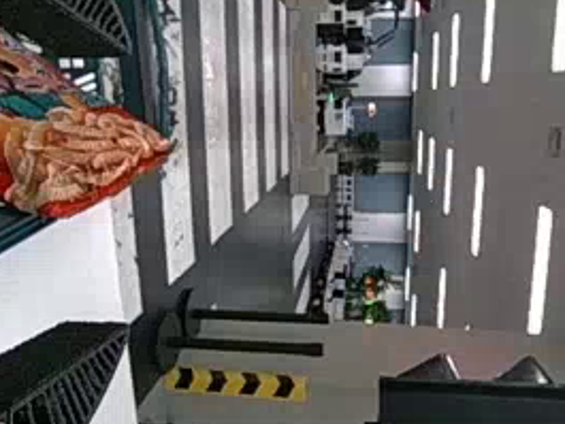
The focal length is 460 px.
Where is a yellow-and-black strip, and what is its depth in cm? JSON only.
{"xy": [267, 386], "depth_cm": 248.9}
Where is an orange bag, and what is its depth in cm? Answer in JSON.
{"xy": [47, 152], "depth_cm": 28.4}
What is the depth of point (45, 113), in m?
0.30
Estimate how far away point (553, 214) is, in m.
3.92
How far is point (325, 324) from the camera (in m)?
2.92
